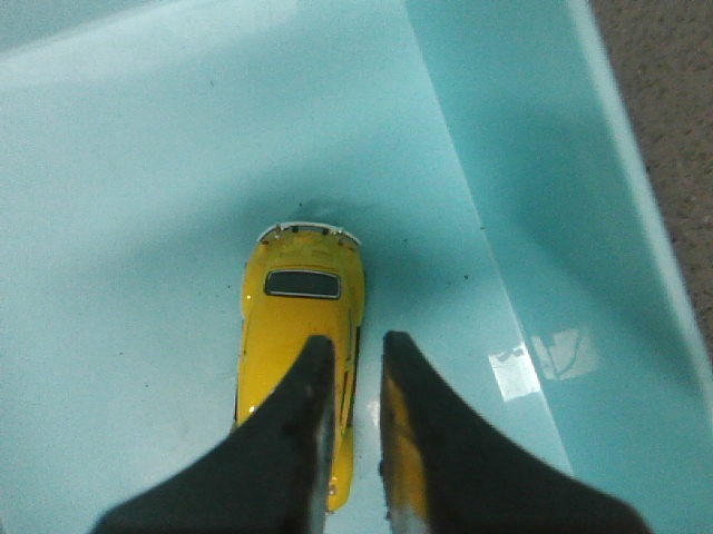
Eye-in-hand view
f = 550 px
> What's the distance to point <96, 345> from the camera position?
8.3 in
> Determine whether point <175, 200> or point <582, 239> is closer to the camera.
point <582, 239>
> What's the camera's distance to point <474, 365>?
8.7 in
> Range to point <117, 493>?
8.3 in
